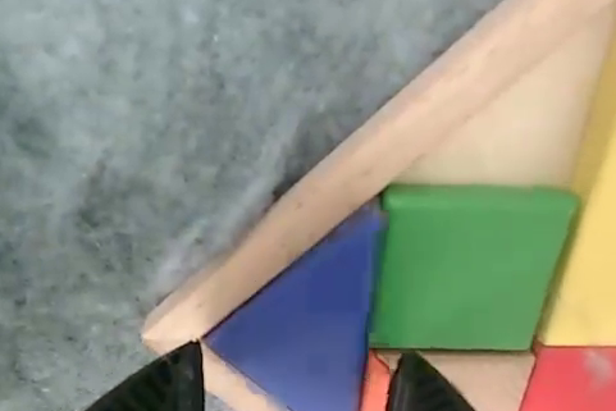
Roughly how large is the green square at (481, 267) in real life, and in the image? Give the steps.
Actual size ≈ 3.5 cm
Edges: (379, 265), (554, 270)
Size in pixels = √((554 − 379)² + (270 − 265)²) = 175 px
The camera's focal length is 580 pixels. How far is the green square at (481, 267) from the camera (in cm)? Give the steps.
Depth = focal length × actual size ÷ size in pixels = 580 × 3.5 ÷ 175 = 11.6 cm
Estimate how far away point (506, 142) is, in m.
0.110
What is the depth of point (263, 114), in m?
0.112
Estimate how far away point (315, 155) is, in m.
0.115
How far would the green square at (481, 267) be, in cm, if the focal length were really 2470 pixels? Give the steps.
Depth = focal length × actual size ÷ size in pixels = 2470 × 3.5 ÷ 175 = 49.4 cm
